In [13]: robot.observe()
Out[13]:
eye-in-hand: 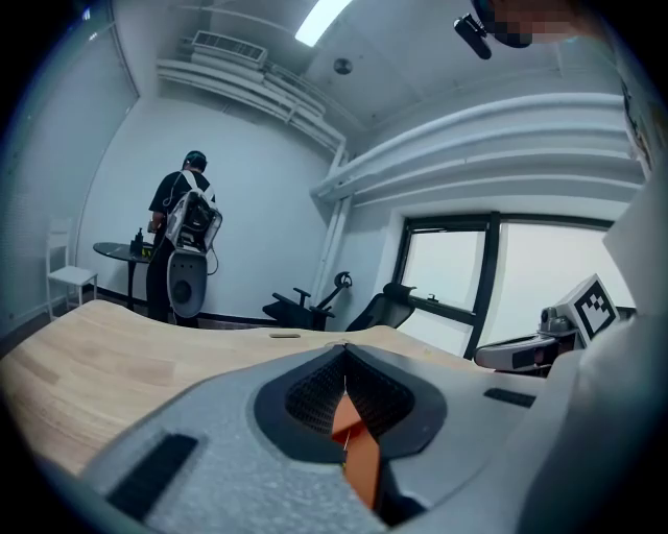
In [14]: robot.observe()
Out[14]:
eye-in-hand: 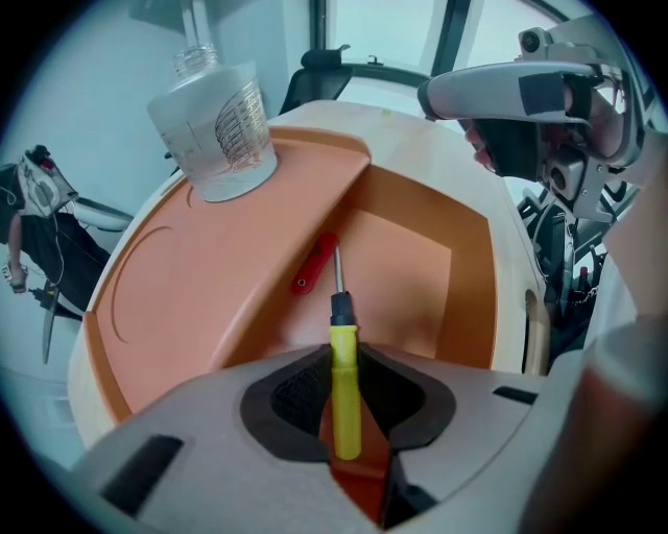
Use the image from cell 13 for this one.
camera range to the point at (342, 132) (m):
1.99
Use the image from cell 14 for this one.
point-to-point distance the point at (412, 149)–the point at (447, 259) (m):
0.28
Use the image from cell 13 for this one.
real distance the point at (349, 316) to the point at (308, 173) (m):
1.99
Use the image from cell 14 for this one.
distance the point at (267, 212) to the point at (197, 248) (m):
0.05
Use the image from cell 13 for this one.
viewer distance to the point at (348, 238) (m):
2.02
